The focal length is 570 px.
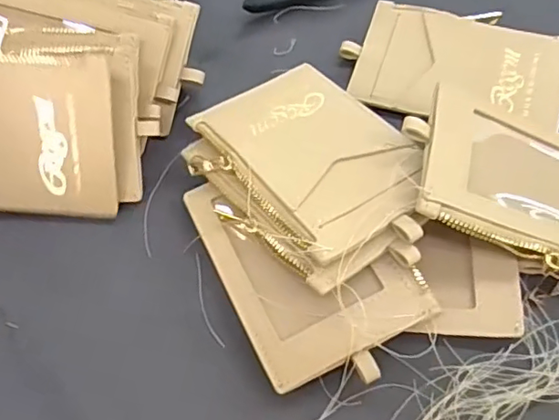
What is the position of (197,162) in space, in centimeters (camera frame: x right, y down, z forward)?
(-4.0, -2.3, 27.8)

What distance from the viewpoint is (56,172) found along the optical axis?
0.895 ft

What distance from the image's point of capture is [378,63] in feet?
1.059

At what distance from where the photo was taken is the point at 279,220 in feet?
0.786

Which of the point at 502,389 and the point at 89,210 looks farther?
the point at 89,210

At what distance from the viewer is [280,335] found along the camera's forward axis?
9.06 inches

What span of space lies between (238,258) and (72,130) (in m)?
0.099

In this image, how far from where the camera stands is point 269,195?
0.244 metres

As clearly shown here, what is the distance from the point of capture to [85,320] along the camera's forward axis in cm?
25.1

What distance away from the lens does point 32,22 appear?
0.963 ft

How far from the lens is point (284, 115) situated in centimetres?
27.6

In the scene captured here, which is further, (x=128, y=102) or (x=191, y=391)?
(x=128, y=102)

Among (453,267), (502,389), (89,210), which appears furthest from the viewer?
(89,210)

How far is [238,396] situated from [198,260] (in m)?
0.068

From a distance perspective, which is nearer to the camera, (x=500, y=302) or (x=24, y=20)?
(x=500, y=302)

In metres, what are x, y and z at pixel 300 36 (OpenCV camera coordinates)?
(0.012, -0.102, 0.345)

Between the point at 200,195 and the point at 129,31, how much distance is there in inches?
3.75

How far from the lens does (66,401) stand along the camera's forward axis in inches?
8.97

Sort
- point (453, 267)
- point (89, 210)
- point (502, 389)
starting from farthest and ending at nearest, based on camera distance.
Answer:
1. point (89, 210)
2. point (453, 267)
3. point (502, 389)

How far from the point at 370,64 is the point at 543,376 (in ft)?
0.605

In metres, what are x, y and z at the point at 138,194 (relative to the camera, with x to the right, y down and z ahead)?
(-0.070, -0.008, 0.280)

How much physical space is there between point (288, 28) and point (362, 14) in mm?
46

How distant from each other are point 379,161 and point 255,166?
0.179 feet
